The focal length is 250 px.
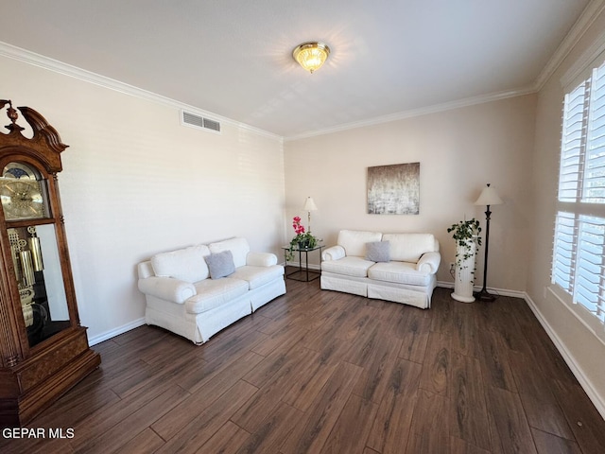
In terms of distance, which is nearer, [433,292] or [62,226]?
[62,226]

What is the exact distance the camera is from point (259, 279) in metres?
3.16

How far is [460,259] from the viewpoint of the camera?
3.27 metres

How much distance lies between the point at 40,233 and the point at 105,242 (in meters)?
0.71

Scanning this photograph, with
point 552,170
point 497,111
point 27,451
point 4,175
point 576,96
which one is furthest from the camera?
point 497,111

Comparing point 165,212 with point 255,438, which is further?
point 165,212

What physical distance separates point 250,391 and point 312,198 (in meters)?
3.56

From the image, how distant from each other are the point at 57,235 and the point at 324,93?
3.03m

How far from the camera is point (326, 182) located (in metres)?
4.73

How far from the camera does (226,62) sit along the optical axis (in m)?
2.35

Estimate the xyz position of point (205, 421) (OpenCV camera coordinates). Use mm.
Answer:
(-634, 1270, 1626)

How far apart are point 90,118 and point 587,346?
4.67 meters

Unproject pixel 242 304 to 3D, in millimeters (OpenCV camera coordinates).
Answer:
(-715, 917, 2961)

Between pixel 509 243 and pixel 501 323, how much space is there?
1249mm

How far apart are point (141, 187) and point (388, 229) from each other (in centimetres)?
361

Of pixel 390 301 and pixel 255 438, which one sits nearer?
pixel 255 438

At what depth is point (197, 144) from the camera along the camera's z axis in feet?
11.5

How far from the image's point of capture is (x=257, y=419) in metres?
1.63

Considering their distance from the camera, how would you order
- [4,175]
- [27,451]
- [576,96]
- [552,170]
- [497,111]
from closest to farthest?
[27,451] < [4,175] < [576,96] < [552,170] < [497,111]

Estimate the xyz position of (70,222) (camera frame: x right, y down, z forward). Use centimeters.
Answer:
(-223, -4, 239)

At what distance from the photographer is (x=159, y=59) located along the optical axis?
88.6 inches

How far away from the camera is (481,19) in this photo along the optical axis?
185 cm

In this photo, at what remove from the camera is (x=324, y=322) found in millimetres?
2877
